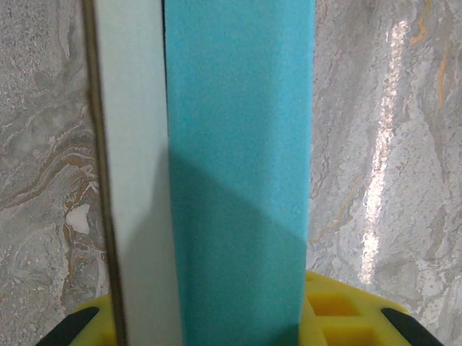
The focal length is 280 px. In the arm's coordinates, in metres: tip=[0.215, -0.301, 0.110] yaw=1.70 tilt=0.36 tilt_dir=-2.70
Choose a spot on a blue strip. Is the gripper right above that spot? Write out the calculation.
Blue strip: at (240, 55)
Where the gripper would land: (255, 212)
Error right in the picture ≈ 0.005 m (measured in the arm's xy plane; from this camera angle, the point appears left of the landing spot)
Error up in the picture ≈ 0.060 m
Picture right, in the arm's axes = (cos(yaw), sin(yaw)) = (cos(1.70), sin(1.70)) = (-0.129, 0.992)
Picture up, in the arm's axes = (-sin(yaw), cos(yaw)) = (-0.992, -0.129)
Move = error right * picture right + error up * picture up = 0.005 * (-0.129, 0.992) + 0.060 * (-0.992, -0.129) = (-0.060, -0.003) m
Target = tip + move = (0.215, -0.301) + (-0.060, -0.003) = (0.155, -0.304) m
Distance to move = sqrt((-0.060)^2 + (-0.003)^2) = 0.060 m
Lined up (within 0.02 m)? 0.060 >= 0.02, so no
